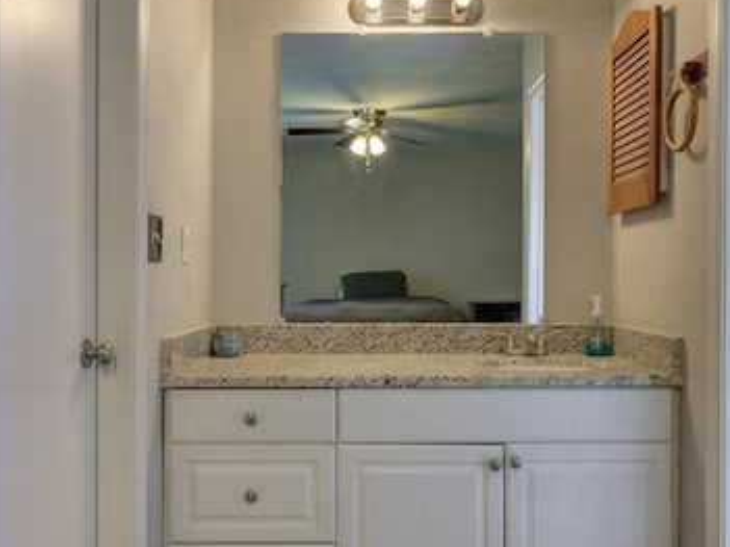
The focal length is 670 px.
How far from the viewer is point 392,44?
242 cm

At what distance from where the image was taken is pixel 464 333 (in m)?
2.41

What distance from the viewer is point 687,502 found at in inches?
72.0

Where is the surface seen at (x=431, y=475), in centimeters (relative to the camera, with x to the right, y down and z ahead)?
(18, 56, 185)

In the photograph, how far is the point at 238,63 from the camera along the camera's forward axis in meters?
2.39

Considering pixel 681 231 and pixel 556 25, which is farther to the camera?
pixel 556 25

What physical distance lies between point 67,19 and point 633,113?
1.64m

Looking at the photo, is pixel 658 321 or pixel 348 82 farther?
pixel 348 82

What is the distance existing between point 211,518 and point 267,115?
138 centimetres

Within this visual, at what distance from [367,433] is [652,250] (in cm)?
103

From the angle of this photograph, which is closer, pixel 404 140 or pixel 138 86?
pixel 138 86

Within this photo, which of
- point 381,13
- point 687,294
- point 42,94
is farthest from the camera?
point 381,13

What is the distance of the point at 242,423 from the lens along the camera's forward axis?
1.84 metres

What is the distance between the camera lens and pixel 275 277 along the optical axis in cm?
240

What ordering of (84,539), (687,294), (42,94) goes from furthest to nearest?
(687,294) → (84,539) → (42,94)

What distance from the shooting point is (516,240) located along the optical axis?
7.98 ft

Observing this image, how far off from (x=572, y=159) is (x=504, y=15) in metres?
0.57

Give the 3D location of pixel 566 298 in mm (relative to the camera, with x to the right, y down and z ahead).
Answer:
(729, 91, 2438)

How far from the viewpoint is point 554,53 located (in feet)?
8.01

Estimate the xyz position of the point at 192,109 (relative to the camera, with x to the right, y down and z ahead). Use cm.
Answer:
(-56, -53, 214)

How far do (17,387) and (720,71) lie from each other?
169 centimetres

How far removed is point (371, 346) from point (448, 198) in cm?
60

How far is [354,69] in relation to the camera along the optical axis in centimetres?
243
